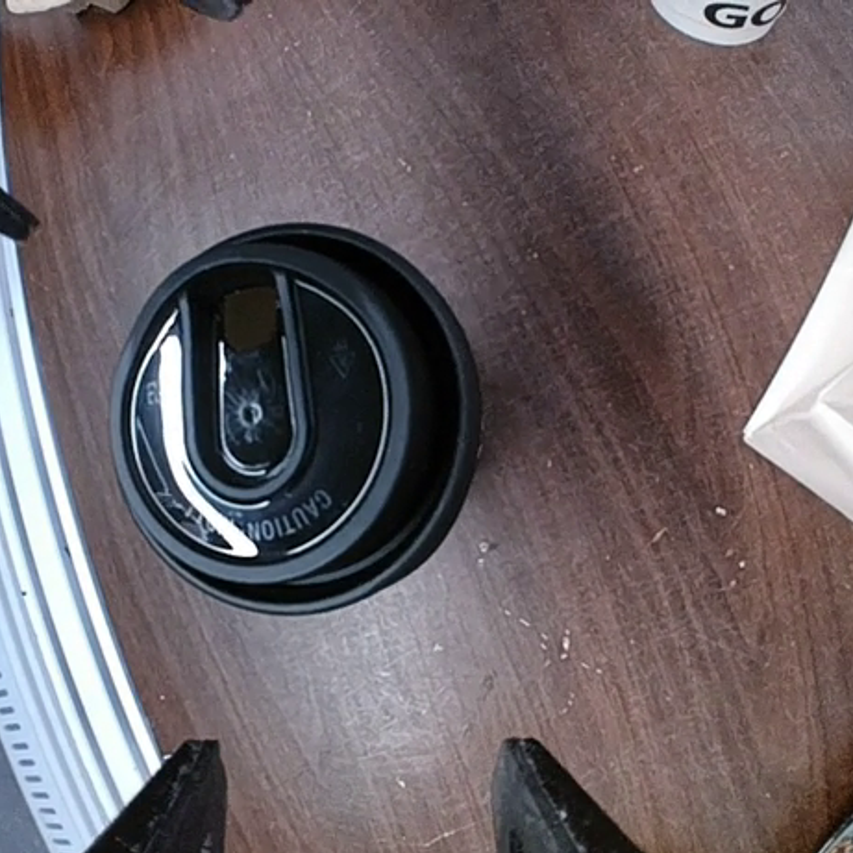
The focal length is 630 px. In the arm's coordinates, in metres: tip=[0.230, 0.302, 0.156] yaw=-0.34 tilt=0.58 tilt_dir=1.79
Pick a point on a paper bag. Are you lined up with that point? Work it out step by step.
Paper bag: pixel (842, 417)
Spot straight below the gripper: (482, 605)
Gap right in the image ≈ 0.103 m
Gap up in the image ≈ 0.059 m
Image right, in the arm's axes = (cos(yaw), sin(yaw)) = (cos(-0.34), sin(-0.34)) = (0.943, -0.333)
Image up, in the arm's axes = (-sin(yaw), cos(yaw)) = (0.333, 0.943)
Move = gap right × image right + gap up × image up = 0.103 × (0.943, -0.333) + 0.059 × (0.333, 0.943) = (0.117, 0.021) m
New position = tip + move = (0.230, 0.302) + (0.117, 0.021) = (0.347, 0.323) m
Length of the move = √(0.117² + 0.021²) = 0.119 m
Lined up (within 0.02 m)? 0.119 ≥ 0.02, so no
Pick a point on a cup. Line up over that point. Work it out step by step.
Cup: pixel (718, 28)
Spot straight below the gripper: (482, 605)
Gap right in the image ≈ 0.116 m
Gap up in the image ≈ 0.220 m
Image right, in the arm's axes = (cos(yaw), sin(yaw)) = (cos(-0.34), sin(-0.34)) = (0.943, -0.333)
Image up, in the arm's axes = (-sin(yaw), cos(yaw)) = (0.333, 0.943)
Move = gap right × image right + gap up × image up = 0.116 × (0.943, -0.333) + 0.220 × (0.333, 0.943) = (0.183, 0.169) m
New position = tip + move = (0.230, 0.302) + (0.183, 0.169) = (0.413, 0.471) m
Length of the move = √(0.183² + 0.169²) = 0.249 m
Lined up to begin with (within 0.02 m)? 0.249 ≥ 0.02, so no
